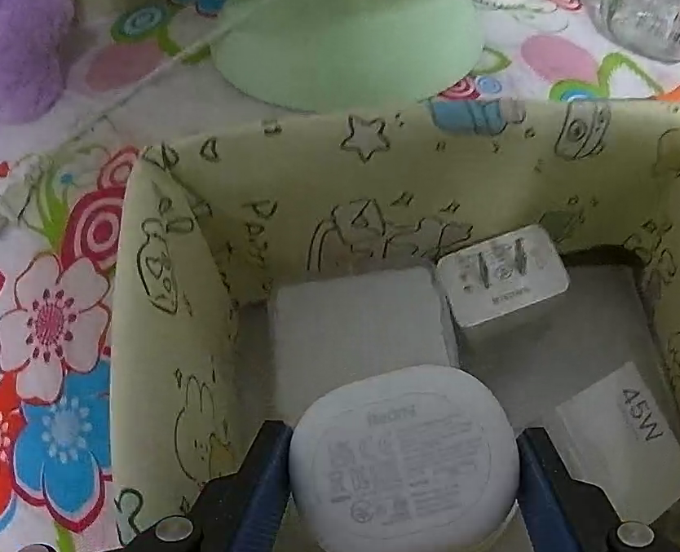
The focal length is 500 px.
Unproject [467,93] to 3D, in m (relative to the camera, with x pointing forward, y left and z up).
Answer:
(0.271, -0.072, 0.107)

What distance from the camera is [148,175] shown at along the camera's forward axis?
12.5 cm

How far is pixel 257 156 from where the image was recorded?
0.432 feet

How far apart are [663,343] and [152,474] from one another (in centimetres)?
19.4

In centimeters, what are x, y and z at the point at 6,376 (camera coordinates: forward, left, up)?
(20.1, 16.4, -4.5)

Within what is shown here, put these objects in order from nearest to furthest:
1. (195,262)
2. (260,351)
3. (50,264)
(195,262)
(260,351)
(50,264)

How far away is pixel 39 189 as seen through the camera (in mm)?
249

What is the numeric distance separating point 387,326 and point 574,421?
0.07 metres

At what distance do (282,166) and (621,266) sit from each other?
162 millimetres

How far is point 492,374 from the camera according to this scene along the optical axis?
187 mm

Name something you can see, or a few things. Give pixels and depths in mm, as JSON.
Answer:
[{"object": "white rounded earbud case", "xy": [403, 473], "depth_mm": 99}, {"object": "yellow fabric box", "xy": [476, 160], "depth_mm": 141}, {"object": "white plug adapter", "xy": [505, 281], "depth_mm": 157}, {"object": "white flat block", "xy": [359, 325], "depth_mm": 153}]

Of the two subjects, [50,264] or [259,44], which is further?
[259,44]

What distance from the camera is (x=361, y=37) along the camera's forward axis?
0.27 metres

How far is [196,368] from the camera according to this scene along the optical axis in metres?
0.13

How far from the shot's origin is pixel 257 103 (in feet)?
0.89

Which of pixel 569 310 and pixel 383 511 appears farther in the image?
pixel 569 310

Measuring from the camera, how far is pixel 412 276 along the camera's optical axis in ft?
0.53

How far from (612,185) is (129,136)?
24.6 centimetres
